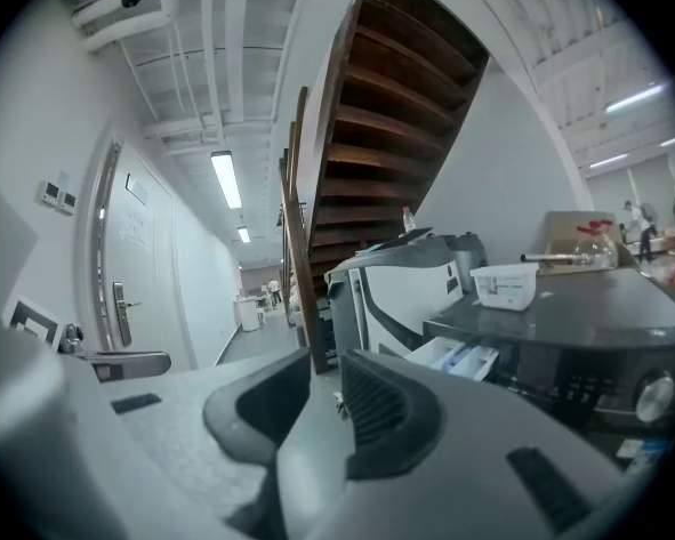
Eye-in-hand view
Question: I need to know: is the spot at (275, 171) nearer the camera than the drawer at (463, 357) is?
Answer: no

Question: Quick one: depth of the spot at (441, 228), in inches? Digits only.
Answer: 63.6

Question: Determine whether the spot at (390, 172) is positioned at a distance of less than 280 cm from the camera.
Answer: yes

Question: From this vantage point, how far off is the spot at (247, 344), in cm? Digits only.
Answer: 275.9

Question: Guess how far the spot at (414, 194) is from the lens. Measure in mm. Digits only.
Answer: 1676

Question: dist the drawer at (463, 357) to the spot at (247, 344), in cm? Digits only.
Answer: 332.3

